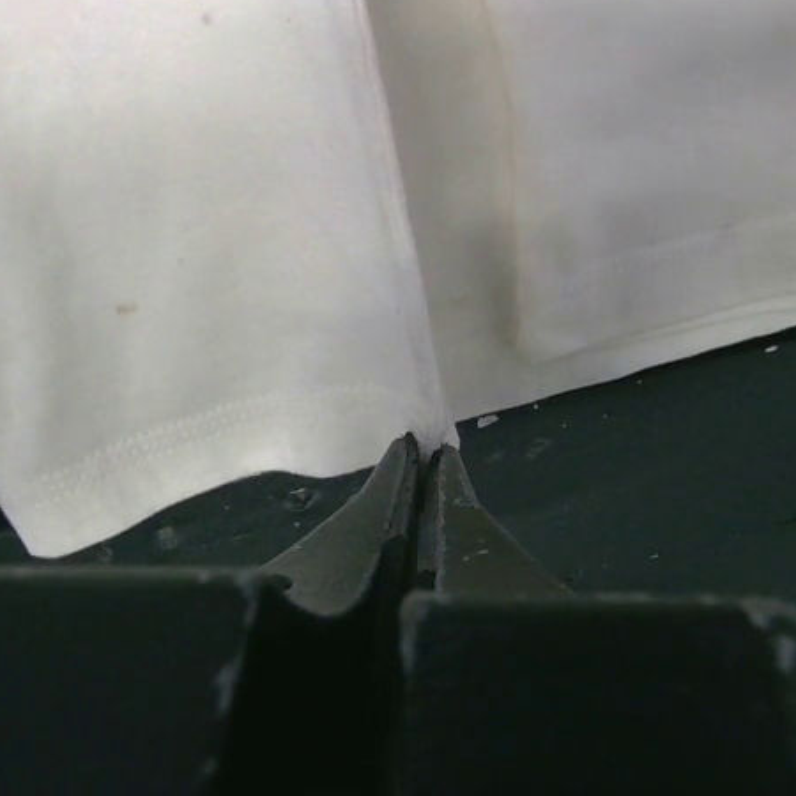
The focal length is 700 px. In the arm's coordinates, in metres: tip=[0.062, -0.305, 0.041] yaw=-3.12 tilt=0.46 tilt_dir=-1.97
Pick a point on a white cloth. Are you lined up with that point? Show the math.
White cloth: pixel (674, 151)
Where the gripper would land: (414, 400)
Offset right in the picture ~ 0.060 m
Offset up in the picture ~ 0.059 m
Picture right, in the arm's axes = (cos(yaw), sin(yaw)) = (cos(-3.12), sin(-3.12)) = (-1.000, -0.022)
Picture up, in the arm's axes = (-sin(yaw), cos(yaw)) = (0.022, -1.000)
Move = offset right * picture right + offset up * picture up = 0.060 * (-1.000, -0.022) + 0.059 * (0.022, -1.000) = (-0.059, -0.060) m
Target = tip + move = (0.062, -0.305) + (-0.059, -0.060) = (0.003, -0.365) m
Length of the move = sqrt((-0.059)**2 + (-0.060)**2) = 0.084 m
Lined up (within 0.02 m)? 0.084 >= 0.02, so no
